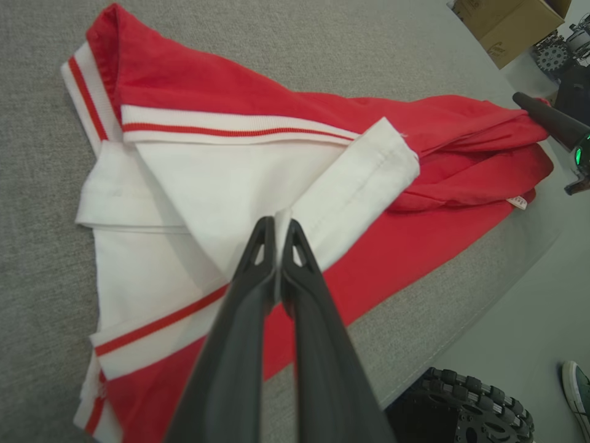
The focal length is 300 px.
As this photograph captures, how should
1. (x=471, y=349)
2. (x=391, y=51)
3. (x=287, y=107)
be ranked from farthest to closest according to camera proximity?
(x=471, y=349) > (x=391, y=51) > (x=287, y=107)

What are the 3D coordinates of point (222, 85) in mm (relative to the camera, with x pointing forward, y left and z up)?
(158, 40, 74)

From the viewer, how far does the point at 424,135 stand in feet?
0.773

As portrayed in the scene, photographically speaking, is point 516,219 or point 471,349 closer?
point 516,219

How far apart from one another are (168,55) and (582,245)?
1.644 meters

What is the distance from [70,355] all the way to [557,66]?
2.778 m

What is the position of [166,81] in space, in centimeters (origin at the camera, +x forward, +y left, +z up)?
(14.4, 6.5, 7.1)

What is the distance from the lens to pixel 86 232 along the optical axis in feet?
0.371

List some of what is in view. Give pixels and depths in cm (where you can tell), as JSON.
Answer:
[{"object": "cardboard box", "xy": [515, 24], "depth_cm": 95.0}, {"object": "knobbly black wheel", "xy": [466, 406], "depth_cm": 43.4}, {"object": "striped band", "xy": [220, 125]}]

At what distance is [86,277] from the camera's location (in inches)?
4.30

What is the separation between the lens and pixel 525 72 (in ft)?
6.150

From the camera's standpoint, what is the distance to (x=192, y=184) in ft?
0.460

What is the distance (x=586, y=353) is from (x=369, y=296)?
1185 mm

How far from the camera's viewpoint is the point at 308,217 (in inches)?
6.01

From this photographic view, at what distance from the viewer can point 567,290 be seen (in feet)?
3.355

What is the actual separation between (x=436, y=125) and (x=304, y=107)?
0.129m

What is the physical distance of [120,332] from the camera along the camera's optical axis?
111mm

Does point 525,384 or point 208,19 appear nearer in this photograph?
point 208,19
